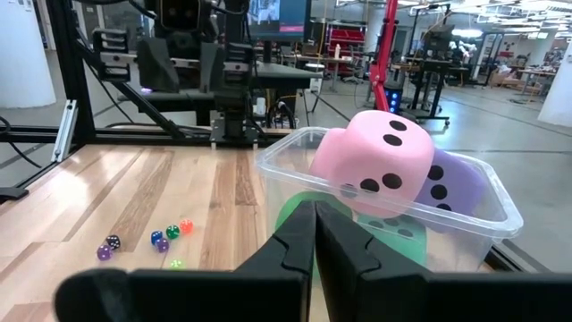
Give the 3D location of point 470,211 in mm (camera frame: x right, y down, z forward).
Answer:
(199, 53, 313)

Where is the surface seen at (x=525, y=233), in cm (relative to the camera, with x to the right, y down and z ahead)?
(167.9, 50.1, 202.8)

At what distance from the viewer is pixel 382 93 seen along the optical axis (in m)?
0.594

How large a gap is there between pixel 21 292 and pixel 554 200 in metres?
3.421

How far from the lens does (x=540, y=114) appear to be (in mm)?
4925

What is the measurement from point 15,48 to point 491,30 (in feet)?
22.623

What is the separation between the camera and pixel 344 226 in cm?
8.1

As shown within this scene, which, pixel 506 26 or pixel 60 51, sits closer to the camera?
pixel 60 51

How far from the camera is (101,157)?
63.9cm

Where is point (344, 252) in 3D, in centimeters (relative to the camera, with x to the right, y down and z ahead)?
(1.3, 2.1, 6.7)

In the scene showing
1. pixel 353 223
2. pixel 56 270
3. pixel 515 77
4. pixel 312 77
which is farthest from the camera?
pixel 515 77

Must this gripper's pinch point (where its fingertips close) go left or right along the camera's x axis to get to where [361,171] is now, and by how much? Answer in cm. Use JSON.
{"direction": "right", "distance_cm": 5.7}

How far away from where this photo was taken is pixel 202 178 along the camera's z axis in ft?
1.926

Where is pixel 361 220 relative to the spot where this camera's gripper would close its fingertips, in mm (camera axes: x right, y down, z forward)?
(64, 39, 180)

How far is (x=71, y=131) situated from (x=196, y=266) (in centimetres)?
50.9

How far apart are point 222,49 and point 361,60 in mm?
5198

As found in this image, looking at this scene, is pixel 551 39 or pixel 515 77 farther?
pixel 515 77

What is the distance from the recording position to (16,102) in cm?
333.1

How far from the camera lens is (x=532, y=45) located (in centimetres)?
503.8

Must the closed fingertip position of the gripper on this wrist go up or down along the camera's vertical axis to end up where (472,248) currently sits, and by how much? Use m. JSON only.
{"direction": "down", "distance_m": 0.057}

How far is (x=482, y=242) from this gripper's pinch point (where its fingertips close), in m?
0.218

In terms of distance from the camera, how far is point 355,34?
15.942 ft

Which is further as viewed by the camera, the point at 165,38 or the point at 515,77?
the point at 515,77

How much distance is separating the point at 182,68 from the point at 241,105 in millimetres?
380

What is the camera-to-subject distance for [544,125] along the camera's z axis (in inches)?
195.83

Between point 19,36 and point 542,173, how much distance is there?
19.147ft

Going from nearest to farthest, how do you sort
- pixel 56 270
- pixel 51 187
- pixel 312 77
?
pixel 56 270
pixel 51 187
pixel 312 77
